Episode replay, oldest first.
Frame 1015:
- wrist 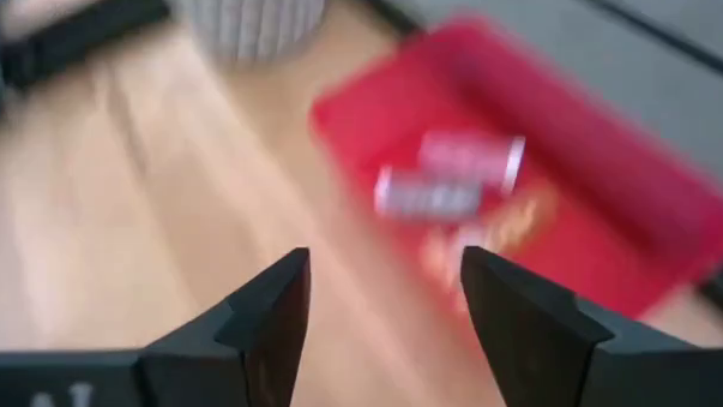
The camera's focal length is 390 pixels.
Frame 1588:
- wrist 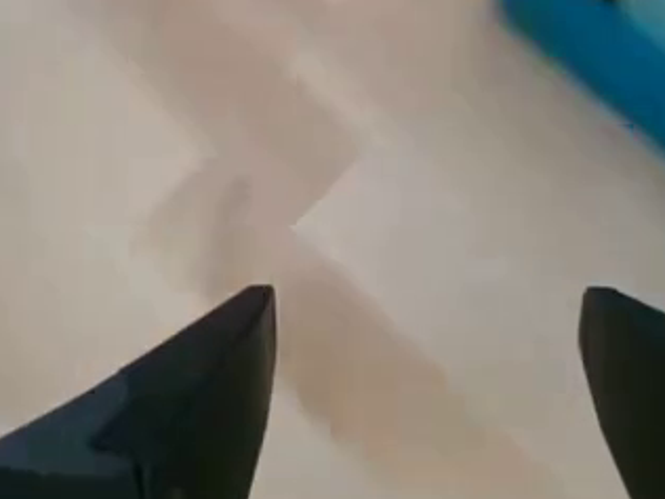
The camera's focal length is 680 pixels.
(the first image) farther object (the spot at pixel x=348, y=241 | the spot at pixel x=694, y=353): the spot at pixel x=348, y=241
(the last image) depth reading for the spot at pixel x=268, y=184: 11 inches
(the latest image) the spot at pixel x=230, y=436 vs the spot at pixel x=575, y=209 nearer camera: the spot at pixel x=230, y=436
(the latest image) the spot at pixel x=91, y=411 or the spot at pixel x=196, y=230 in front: the spot at pixel x=91, y=411
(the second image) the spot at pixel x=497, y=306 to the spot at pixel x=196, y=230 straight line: 5 inches
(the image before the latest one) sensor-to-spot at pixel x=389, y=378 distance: 8 inches
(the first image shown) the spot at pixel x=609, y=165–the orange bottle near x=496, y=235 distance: 3 inches
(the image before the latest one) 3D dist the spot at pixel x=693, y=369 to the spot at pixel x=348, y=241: 8 inches
